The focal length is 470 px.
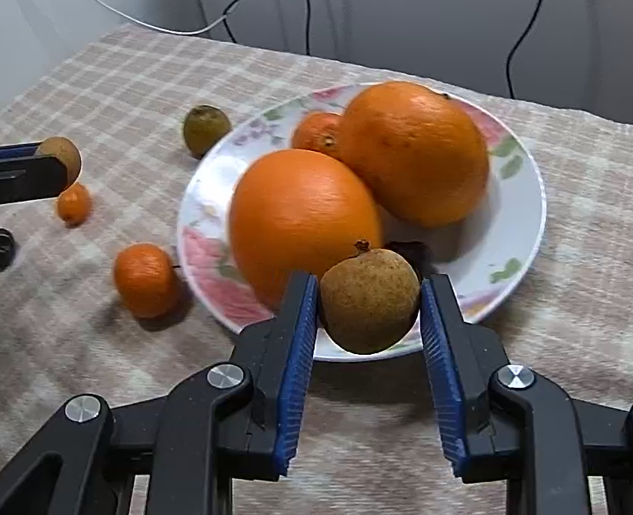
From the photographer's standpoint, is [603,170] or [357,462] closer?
[357,462]

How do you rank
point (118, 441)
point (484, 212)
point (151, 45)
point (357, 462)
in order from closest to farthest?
point (118, 441) → point (357, 462) → point (484, 212) → point (151, 45)

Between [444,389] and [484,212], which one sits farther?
[484,212]

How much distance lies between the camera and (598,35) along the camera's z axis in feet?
1.11

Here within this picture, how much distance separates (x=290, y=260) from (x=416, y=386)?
0.249ft

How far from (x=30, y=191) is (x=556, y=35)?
17.16 inches

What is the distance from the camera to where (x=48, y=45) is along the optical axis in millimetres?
456

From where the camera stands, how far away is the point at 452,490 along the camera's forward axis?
0.16 meters

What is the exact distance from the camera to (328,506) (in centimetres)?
16.2

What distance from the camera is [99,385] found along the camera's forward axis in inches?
8.27

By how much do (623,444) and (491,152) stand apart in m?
0.19

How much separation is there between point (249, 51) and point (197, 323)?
26.9 cm

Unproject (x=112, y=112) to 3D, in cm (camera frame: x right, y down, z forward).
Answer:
(-18.1, -11.8, 37.0)

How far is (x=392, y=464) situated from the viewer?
0.556 ft

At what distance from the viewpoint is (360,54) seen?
0.52m

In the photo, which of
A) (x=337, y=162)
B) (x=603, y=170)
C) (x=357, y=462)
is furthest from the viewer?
(x=603, y=170)

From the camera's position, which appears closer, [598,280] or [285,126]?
[598,280]

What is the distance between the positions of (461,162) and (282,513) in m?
0.16

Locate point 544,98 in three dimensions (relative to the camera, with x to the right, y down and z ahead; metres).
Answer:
(0.234, -0.157, 0.422)

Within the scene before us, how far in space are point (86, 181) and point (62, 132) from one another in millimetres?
94

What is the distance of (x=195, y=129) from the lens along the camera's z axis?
0.967 feet

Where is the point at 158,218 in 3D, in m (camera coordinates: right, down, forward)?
(-0.099, -0.021, 0.281)

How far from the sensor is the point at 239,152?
10.33 inches
